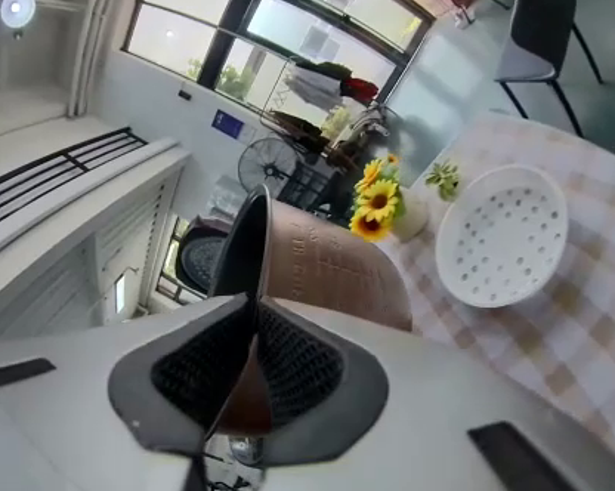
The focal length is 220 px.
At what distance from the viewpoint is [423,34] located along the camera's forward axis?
2.193m

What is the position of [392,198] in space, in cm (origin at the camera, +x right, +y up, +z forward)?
(17.6, 8.9, 45.5)

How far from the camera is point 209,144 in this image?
9.698ft

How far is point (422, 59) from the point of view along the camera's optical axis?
2151mm

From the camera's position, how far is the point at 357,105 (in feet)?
9.214

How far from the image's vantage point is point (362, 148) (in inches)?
110.53

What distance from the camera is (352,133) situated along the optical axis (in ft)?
8.868

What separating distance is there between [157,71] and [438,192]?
12.815ft

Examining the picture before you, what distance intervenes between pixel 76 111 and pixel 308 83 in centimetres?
408.5

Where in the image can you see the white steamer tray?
[503, 235]

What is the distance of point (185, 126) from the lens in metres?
2.762

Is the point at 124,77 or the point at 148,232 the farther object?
the point at 148,232

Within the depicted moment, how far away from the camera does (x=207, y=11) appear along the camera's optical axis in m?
1.869

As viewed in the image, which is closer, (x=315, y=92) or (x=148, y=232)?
(x=315, y=92)

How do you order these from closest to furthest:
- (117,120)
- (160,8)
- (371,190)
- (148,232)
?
(371,190) → (160,8) → (117,120) → (148,232)

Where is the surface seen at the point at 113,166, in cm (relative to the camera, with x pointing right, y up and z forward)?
(-217.0, 80.1, 180.7)

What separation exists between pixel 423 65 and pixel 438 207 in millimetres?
2822

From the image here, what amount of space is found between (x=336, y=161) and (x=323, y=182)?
485 mm
